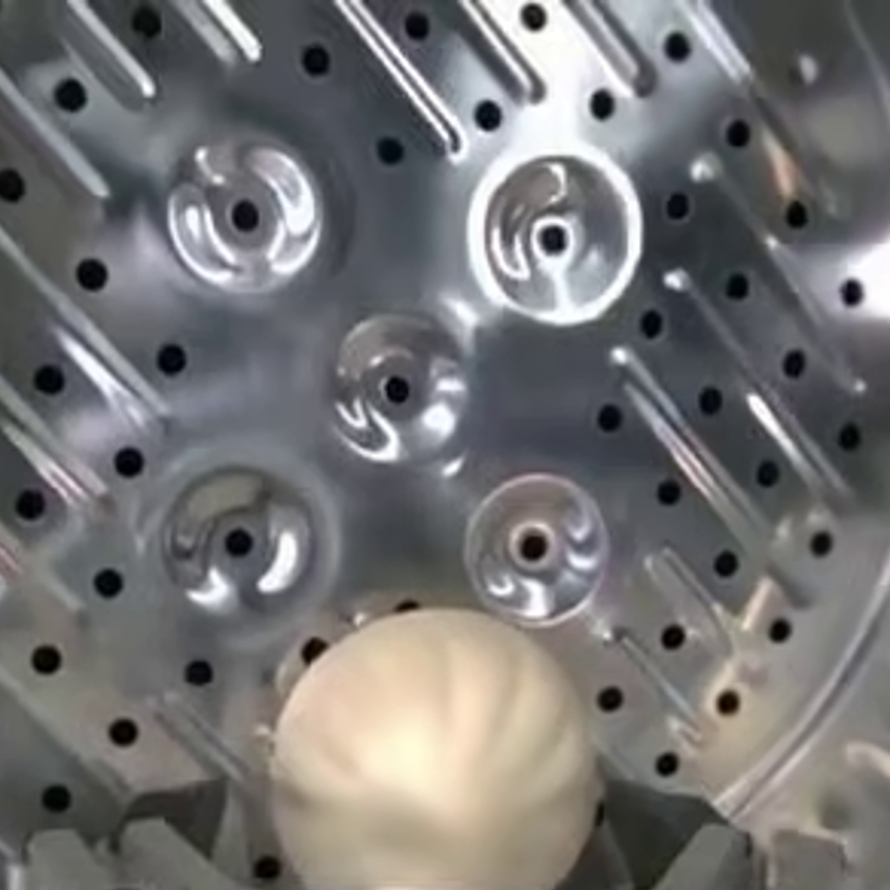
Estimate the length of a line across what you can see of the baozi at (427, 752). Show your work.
Real size ~ 7.6 cm
Edge pixels: (272, 752), (595, 752)
Size in pixels = 595 - 272 = 323 px
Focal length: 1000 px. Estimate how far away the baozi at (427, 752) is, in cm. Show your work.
Depth = focal length * real size / size in pixels = 1000 * 7.6 / 323 = 23.5 cm
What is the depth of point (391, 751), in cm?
22.8
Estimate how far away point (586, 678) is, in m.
0.25
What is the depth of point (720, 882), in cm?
16.4
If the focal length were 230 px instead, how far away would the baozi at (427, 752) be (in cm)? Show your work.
Depth = focal length * real size / size in pixels = 230 * 7.6 / 323 = 5.4 cm
